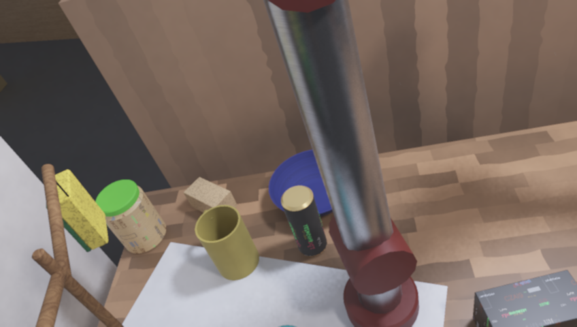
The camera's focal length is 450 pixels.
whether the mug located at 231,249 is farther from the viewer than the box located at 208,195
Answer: no
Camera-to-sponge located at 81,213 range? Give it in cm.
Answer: 54.5
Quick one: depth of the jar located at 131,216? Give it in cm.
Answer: 81.8
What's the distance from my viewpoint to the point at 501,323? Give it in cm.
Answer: 55.7
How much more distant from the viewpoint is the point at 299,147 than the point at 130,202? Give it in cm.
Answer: 28.2
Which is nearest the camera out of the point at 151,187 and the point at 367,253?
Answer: point at 367,253
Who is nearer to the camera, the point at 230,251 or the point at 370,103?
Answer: point at 230,251
